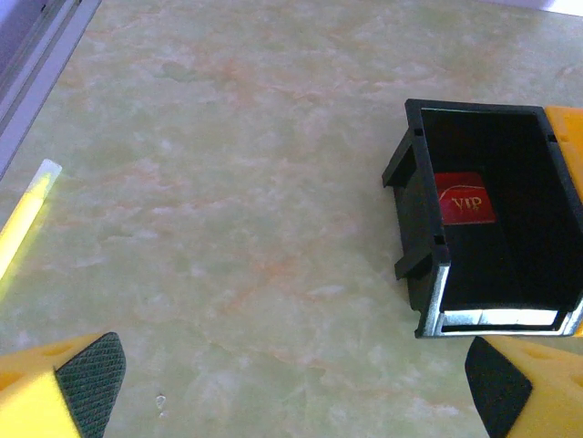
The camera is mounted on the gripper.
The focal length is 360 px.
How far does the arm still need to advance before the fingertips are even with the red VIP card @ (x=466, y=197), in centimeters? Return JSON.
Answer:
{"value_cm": 24.0}
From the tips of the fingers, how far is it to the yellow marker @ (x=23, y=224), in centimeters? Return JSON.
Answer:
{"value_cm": 29.5}
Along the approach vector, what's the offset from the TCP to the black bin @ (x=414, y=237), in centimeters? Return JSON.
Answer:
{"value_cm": 17.2}
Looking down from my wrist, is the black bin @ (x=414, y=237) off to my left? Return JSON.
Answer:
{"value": false}
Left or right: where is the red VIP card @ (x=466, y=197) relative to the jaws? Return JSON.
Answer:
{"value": "right"}
